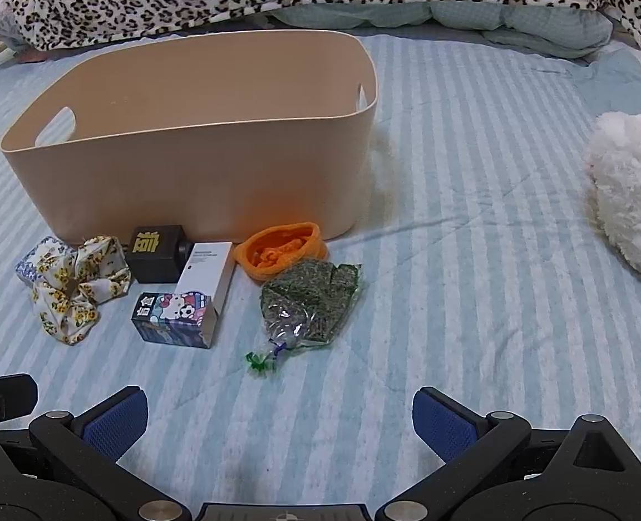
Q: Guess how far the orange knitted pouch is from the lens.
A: 29.6 cm
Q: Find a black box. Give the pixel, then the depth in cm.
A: [155, 255], 28.0 cm
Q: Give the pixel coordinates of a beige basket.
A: [200, 171]
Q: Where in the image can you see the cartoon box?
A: [174, 322]
